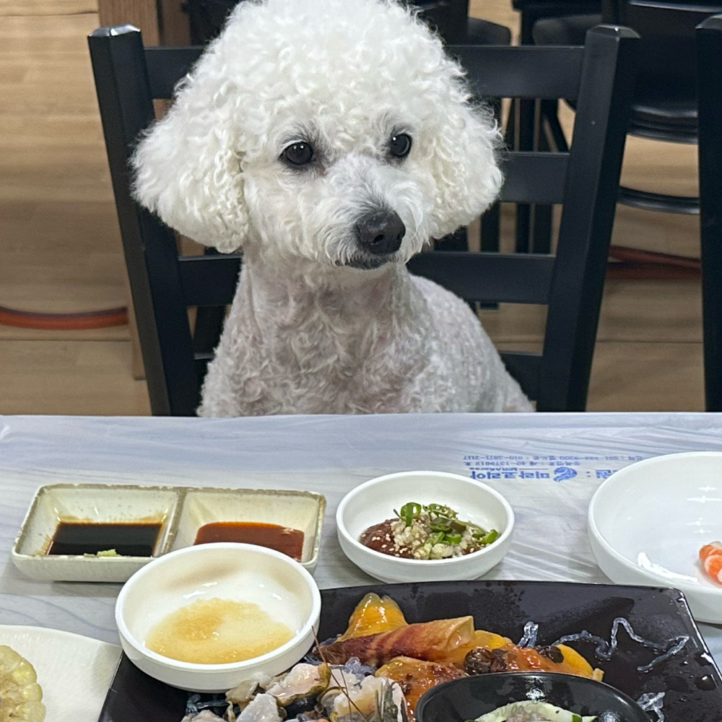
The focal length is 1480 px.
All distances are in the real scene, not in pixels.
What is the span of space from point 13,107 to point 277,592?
140 inches

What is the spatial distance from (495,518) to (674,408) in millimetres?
1776

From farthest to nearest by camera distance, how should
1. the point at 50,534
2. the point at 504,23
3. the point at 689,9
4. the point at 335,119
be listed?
the point at 504,23 > the point at 689,9 > the point at 335,119 > the point at 50,534

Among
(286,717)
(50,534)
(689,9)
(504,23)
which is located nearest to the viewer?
(286,717)

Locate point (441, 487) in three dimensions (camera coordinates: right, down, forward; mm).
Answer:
(70, 110, 1276)

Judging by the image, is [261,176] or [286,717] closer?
[286,717]

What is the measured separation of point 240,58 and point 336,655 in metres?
0.83

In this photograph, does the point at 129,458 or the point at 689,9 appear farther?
the point at 689,9

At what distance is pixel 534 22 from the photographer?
3088 mm

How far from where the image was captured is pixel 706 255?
1.63m

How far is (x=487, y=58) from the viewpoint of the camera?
1.66 m

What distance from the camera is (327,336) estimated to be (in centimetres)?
174

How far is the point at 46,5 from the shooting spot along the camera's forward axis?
17.3 ft

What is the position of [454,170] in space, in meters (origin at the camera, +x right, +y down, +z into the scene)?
(0.11, -0.22, 1.75)

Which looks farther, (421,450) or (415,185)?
(415,185)

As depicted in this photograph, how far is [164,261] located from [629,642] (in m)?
0.84

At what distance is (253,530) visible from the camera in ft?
4.06

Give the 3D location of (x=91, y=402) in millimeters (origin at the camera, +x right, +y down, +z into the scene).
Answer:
(-543, 87, 3009)

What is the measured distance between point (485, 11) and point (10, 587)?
417cm

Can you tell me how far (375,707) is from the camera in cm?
96

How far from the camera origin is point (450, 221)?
1788 mm

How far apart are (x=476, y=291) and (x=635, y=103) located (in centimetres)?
112

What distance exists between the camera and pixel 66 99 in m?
4.50
